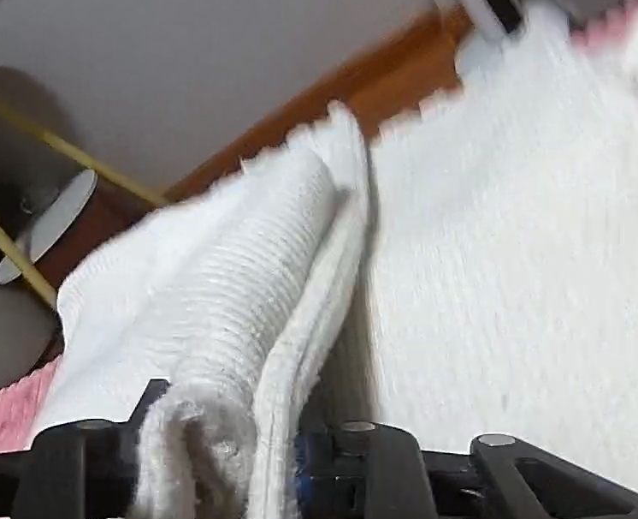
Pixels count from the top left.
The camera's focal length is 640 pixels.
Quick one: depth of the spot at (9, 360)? The camera is 164.9cm from the spot at (9, 360).
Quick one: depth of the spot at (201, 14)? The camera is 147.1cm from the spot at (201, 14).
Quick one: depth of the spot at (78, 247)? The camera is 158.9cm from the spot at (78, 247).
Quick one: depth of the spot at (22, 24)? The camera is 144.2cm from the spot at (22, 24).
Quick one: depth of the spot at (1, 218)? The camera is 160.3cm from the spot at (1, 218).
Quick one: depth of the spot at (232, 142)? The camera is 168.6cm from the spot at (232, 142).
